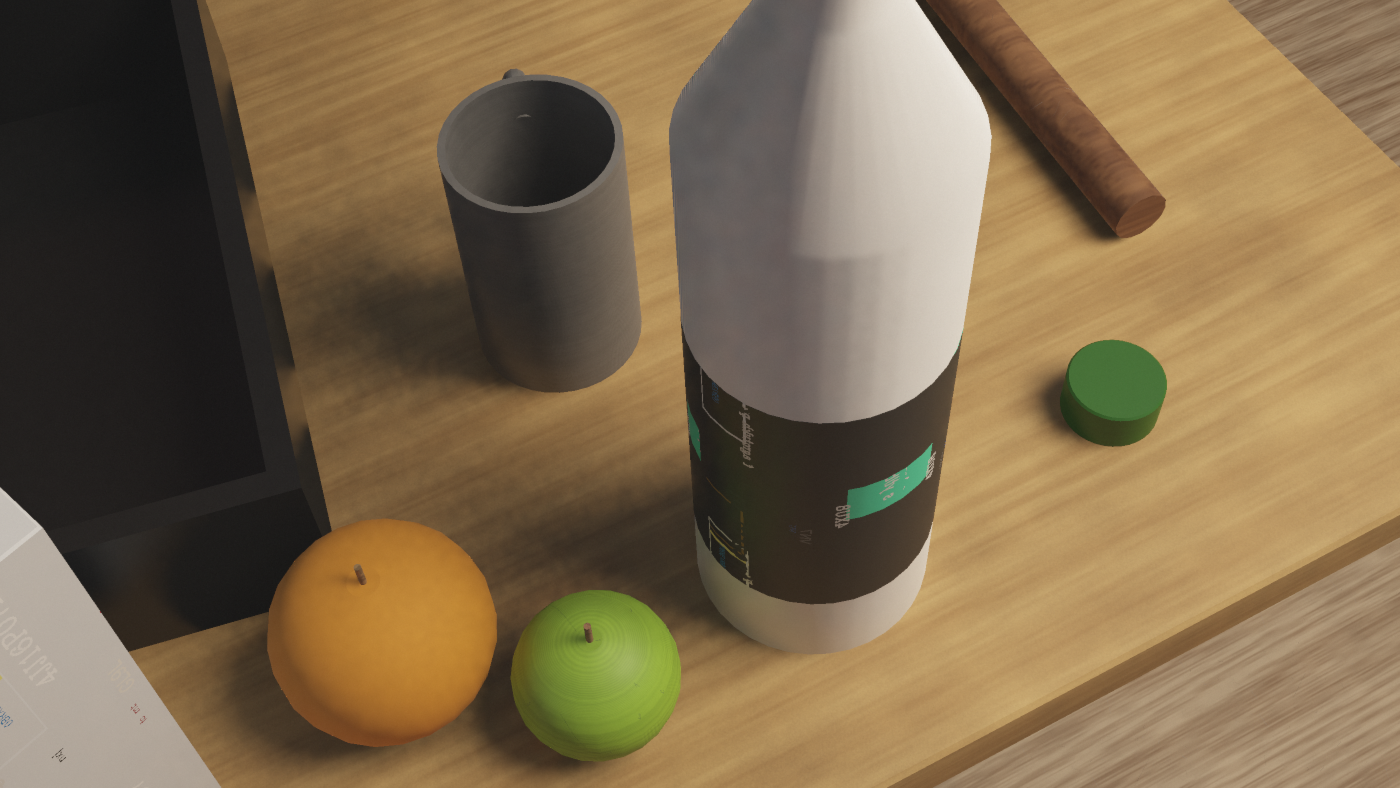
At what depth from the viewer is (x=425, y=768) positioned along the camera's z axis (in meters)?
0.620

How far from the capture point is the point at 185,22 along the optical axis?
733 millimetres

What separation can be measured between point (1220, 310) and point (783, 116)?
351 millimetres

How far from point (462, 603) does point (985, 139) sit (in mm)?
244

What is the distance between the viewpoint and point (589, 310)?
673 millimetres

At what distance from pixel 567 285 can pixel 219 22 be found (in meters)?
0.296

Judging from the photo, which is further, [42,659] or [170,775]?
[170,775]

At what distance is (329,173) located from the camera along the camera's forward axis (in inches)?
30.83

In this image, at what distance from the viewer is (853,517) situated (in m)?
0.560

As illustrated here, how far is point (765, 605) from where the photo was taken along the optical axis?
0.617 metres

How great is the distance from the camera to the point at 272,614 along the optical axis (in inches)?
23.41

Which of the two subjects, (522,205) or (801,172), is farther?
(522,205)

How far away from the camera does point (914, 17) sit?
0.434 meters

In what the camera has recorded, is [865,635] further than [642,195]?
No

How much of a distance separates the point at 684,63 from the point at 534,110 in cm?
16.4

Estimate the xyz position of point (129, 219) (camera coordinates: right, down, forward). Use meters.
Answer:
(-0.253, -0.077, 0.767)

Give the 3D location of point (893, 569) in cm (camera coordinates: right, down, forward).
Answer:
(6.8, 6.1, 60.4)
